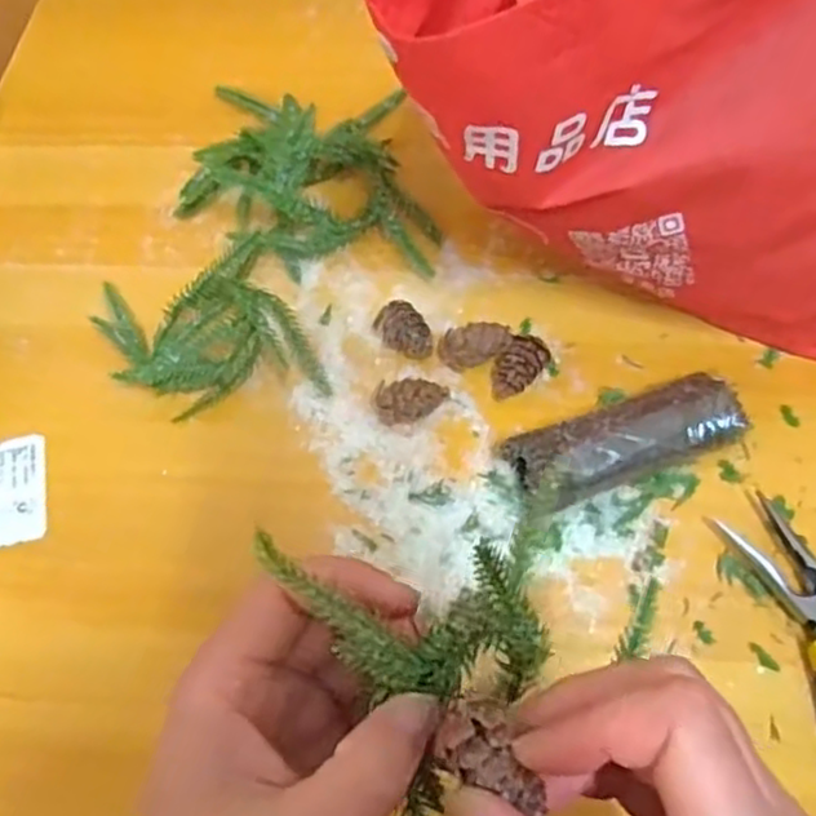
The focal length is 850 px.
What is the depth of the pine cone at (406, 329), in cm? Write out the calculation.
Edge pixels: (382, 307), (428, 357)
True size ≈ 3.5 cm
Size in the image = √((428 − 382)² + (357 − 307)²) = 68 px
Depth = focal length × true size ÷ size in the image = 850 × 3.5 ÷ 68 = 43.8 cm
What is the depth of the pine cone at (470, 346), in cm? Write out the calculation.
Edge pixels: (438, 355), (511, 332)
True size ≈ 3.9 cm
Size in the image = √((511 − 438)² + (355 − 332)²) = 77 px
Depth = focal length × true size ÷ size in the image = 850 × 3.9 ÷ 77 = 43.1 cm
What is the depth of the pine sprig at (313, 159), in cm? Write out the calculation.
Edge pixels: (176, 213), (426, 213)
True size ≈ 14.7 cm
Size in the image = 426 − 176 = 250 px
Depth = focal length × true size ÷ size in the image = 850 × 14.7 ÷ 250 = 50.0 cm
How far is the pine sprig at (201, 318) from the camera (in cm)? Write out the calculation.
Edge pixels: (116, 378), (295, 314)
True size ≈ 10.0 cm
Size in the image = √((295 − 116)² + (378 − 314)²) = 190 px
Depth = focal length × true size ÷ size in the image = 850 × 10.0 ÷ 190 = 44.7 cm
